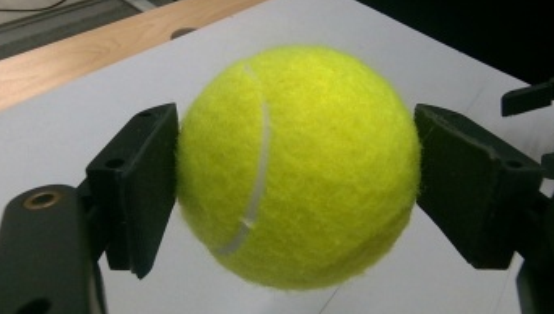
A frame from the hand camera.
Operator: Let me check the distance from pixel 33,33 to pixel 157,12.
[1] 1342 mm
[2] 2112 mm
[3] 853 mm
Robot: [1] 1342 mm
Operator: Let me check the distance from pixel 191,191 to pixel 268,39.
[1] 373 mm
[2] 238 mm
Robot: [1] 373 mm
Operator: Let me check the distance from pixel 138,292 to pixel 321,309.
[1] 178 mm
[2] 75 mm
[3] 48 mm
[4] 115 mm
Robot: [4] 115 mm
